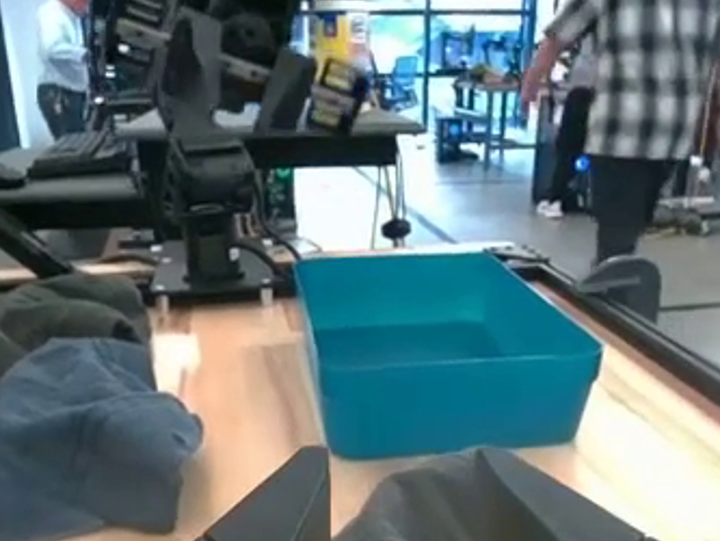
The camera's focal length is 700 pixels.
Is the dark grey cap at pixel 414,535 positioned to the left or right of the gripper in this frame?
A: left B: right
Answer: B
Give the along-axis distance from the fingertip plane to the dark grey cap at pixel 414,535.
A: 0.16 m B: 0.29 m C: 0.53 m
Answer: A
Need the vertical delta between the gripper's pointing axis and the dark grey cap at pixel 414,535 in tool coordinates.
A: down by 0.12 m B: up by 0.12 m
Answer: A
